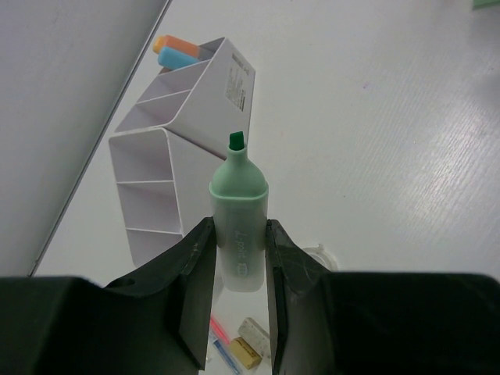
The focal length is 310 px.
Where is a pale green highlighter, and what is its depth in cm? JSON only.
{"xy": [238, 187], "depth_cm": 11.8}
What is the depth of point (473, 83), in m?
0.28
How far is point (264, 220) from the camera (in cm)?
13.3
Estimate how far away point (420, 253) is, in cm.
27.4
